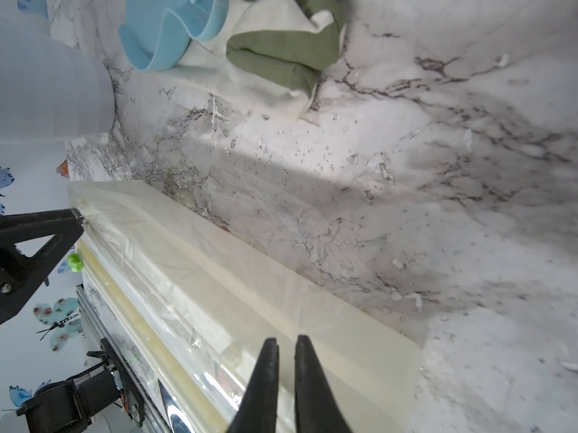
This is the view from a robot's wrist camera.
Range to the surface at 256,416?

61 millimetres

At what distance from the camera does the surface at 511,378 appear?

117 millimetres

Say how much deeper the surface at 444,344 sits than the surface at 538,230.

28 millimetres

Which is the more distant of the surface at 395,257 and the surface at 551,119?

the surface at 395,257

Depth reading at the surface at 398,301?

142 millimetres

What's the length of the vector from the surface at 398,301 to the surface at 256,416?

107 millimetres

